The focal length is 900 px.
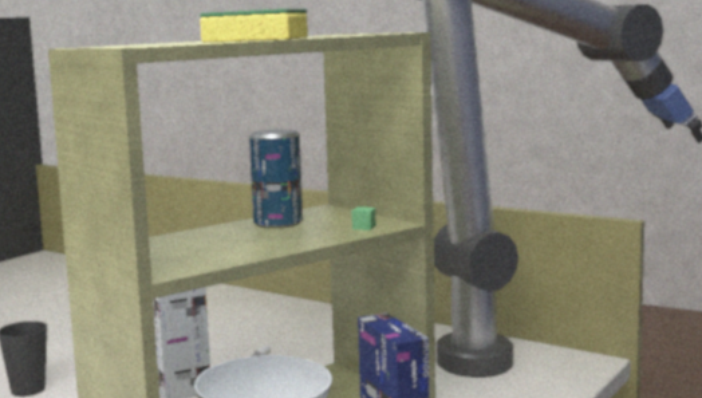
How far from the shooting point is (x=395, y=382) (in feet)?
3.286

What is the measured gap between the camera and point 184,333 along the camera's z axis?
1245 millimetres

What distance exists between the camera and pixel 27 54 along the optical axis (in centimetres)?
205.2

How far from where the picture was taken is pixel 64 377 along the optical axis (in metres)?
1.347

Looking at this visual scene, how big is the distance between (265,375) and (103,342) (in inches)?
11.28

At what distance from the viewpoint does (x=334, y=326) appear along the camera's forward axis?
4.373 feet

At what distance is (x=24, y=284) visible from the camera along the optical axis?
1.850 meters

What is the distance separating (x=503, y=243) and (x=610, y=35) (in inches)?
14.25

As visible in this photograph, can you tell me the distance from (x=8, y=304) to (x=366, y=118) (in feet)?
2.989

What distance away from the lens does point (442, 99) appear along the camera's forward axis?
49.69 inches

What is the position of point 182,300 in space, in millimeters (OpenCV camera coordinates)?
(-233, 142, 1237)

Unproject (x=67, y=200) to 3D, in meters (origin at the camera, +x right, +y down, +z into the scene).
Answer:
(-0.330, 0.002, 1.026)

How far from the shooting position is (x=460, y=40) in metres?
1.234

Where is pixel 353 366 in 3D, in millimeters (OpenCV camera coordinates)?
(3, 243, 1311)

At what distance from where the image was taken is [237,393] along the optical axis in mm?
1197
